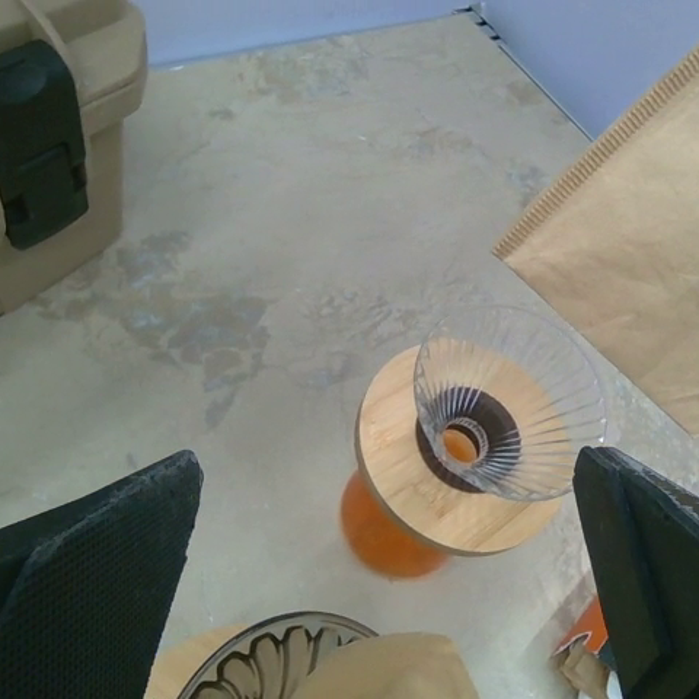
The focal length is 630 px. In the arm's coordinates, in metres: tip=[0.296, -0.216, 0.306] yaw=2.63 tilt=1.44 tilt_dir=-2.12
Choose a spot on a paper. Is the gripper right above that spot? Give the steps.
Paper: at (660, 246)
Spot straight below the gripper: (267, 651)
Gap right in the picture ≈ 0.086 m
Gap up in the picture ≈ 0.084 m
Picture right, in the arm's axes = (cos(yaw), sin(yaw)) = (cos(2.63), sin(2.63)) = (-0.872, 0.490)
Picture up, in the arm's axes = (-sin(yaw), cos(yaw)) = (-0.490, -0.872)
Move = gap right * picture right + gap up * picture up = 0.086 * (-0.872, 0.490) + 0.084 * (-0.490, -0.872) = (-0.116, -0.031) m
New position = tip + move = (0.296, -0.216) + (-0.116, -0.031) = (0.180, -0.247) m
Length of the move = sqrt((-0.116)^2 + (-0.031)^2) = 0.120 m
Lined up (within 0.02 m)? 0.120 >= 0.02, so no
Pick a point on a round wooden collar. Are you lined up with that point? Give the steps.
Round wooden collar: at (475, 523)
Spot straight below the gripper: (267, 651)
Gap right in the picture ≈ 0.082 m
Gap up in the picture ≈ 0.042 m
Picture right, in the arm's axes = (cos(yaw), sin(yaw)) = (cos(2.63), sin(2.63)) = (-0.872, 0.490)
Picture up, in the arm's axes = (-sin(yaw), cos(yaw)) = (-0.490, -0.872)
Move = gap right * picture right + gap up * picture up = 0.082 * (-0.872, 0.490) + 0.042 * (-0.490, -0.872) = (-0.092, 0.004) m
New position = tip + move = (0.296, -0.216) + (-0.092, 0.004) = (0.204, -0.212) m
Length of the move = sqrt((-0.092)^2 + 0.004^2) = 0.092 m
Lined up (within 0.02 m)? 0.092 >= 0.02, so no
